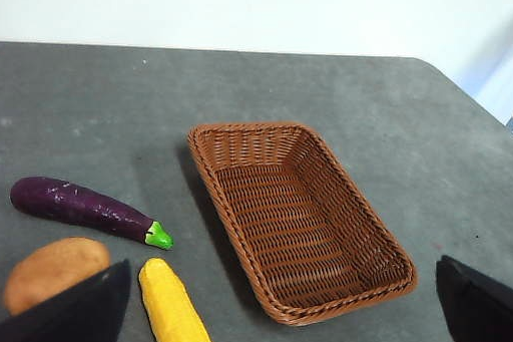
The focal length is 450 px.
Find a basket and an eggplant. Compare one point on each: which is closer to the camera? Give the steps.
Basket: pixel (299, 215), depth: about 60.4 cm
Eggplant: pixel (83, 207), depth: about 47.2 cm
Depths: 47.2 < 60.4
Closer to the camera: eggplant
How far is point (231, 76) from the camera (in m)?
0.830
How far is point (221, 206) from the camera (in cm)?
49.4
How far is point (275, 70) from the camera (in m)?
0.902
